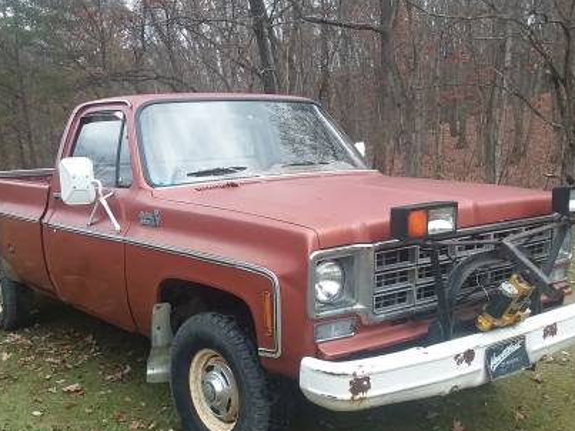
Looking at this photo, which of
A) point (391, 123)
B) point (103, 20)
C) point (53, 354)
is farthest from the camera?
point (103, 20)

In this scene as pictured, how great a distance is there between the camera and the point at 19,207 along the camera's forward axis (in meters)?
5.69

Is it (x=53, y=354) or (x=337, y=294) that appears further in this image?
(x=53, y=354)

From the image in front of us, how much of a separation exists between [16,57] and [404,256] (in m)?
27.2

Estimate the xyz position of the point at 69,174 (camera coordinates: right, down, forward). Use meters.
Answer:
(-1.33, -0.25, 4.18)

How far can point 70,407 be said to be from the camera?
4669 mm

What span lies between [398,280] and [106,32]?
21.7 metres

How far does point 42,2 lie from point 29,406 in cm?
2414

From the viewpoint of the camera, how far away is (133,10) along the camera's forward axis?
66.7 ft

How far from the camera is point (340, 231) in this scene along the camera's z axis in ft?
10.5

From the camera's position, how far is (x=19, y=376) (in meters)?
5.28

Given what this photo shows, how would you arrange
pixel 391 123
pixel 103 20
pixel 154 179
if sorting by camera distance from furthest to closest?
pixel 103 20, pixel 391 123, pixel 154 179

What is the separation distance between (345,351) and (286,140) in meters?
1.99

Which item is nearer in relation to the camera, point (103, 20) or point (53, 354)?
point (53, 354)

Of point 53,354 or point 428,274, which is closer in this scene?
point 428,274

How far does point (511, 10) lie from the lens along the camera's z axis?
619 inches

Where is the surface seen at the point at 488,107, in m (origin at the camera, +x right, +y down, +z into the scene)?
(6.72, -3.60, 24.04)

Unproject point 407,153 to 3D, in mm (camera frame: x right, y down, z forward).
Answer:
(2801, -1448, 16644)

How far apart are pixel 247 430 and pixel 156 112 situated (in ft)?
7.13

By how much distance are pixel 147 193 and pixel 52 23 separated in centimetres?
2342

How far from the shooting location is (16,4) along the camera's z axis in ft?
88.6

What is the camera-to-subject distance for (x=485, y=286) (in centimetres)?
388

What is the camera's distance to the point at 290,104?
520 centimetres
